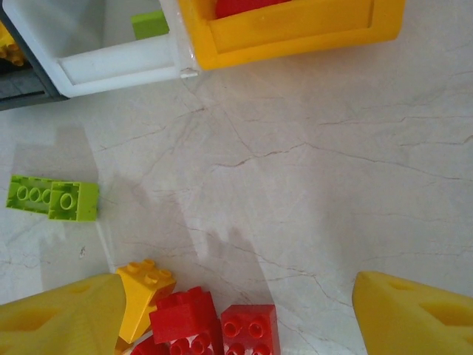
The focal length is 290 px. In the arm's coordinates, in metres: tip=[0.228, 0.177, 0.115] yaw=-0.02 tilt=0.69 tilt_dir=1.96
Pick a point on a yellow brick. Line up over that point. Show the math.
Yellow brick: pixel (146, 284)
Spot straight below the gripper: (287, 256)
Offset right in the picture: about -0.090 m
Offset up in the picture: about -0.018 m
Picture right, in the arm's axes = (cos(yaw), sin(yaw)) = (cos(-0.02), sin(-0.02)) = (1.000, -0.020)
Picture up, in the arm's axes = (-sin(yaw), cos(yaw)) = (0.020, 1.000)
Move = offset right * picture right + offset up * picture up = -0.090 * (1.000, -0.020) + (-0.018) * (0.020, 1.000) = (-0.090, -0.016) m
Goal = tip + move = (0.228, 0.177) + (-0.090, -0.016) = (0.138, 0.161) m
Length of the move = sqrt((-0.090)^2 + (-0.016)^2) = 0.091 m
Lined up to begin with (within 0.02 m)? 0.091 >= 0.02, so no
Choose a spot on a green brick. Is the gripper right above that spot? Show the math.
Green brick: pixel (75, 200)
Spot straight below the gripper: (287, 256)
Offset right in the picture: about -0.164 m
Offset up in the picture: about 0.042 m
Picture right, in the arm's axes = (cos(yaw), sin(yaw)) = (cos(-0.02), sin(-0.02)) = (1.000, -0.020)
Picture up, in the arm's axes = (-sin(yaw), cos(yaw)) = (0.020, 1.000)
Move = offset right * picture right + offset up * picture up = -0.164 * (1.000, -0.020) + 0.042 * (0.020, 1.000) = (-0.163, 0.045) m
Goal = tip + move = (0.228, 0.177) + (-0.163, 0.045) = (0.065, 0.222) m
Length of the move = sqrt((-0.163)^2 + 0.045^2) = 0.169 m
Lined up (within 0.02 m)? 0.169 >= 0.02, so no
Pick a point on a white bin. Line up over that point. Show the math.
White bin: pixel (81, 40)
Spot straight below the gripper: (287, 256)
Offset right in the picture: about -0.158 m
Offset up in the picture: about 0.174 m
Picture right, in the arm's axes = (cos(yaw), sin(yaw)) = (cos(-0.02), sin(-0.02)) = (1.000, -0.020)
Picture up, in the arm's axes = (-sin(yaw), cos(yaw)) = (0.020, 1.000)
Move = offset right * picture right + offset up * picture up = -0.158 * (1.000, -0.020) + 0.174 * (0.020, 1.000) = (-0.155, 0.177) m
Goal = tip + move = (0.228, 0.177) + (-0.155, 0.177) = (0.073, 0.354) m
Length of the move = sqrt((-0.155)^2 + 0.177^2) = 0.235 m
Lined up to begin with (within 0.02 m)? 0.235 >= 0.02, so no
